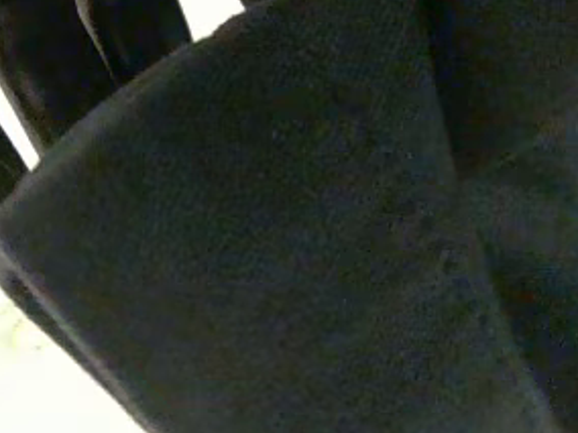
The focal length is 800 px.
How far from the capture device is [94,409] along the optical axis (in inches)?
28.07

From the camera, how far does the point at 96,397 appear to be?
0.712 m

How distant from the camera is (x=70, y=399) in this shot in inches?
27.93

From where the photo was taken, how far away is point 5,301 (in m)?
0.699
